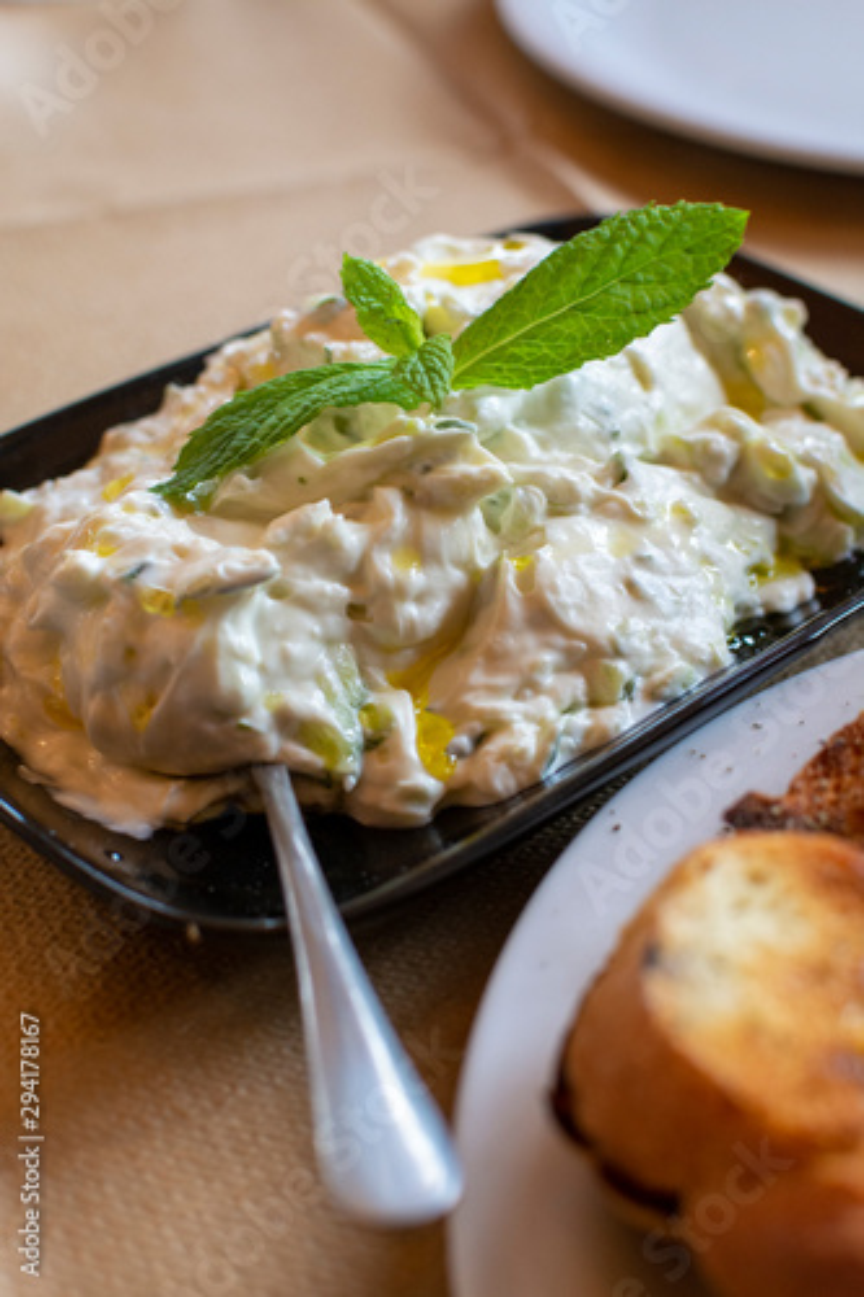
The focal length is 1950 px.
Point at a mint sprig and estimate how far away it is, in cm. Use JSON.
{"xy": [491, 348], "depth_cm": 26.8}
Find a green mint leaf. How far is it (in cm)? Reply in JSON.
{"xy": [598, 294], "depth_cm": 27.1}
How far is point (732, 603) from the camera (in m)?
0.269
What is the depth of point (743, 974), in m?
0.206
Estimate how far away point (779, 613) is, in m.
0.273
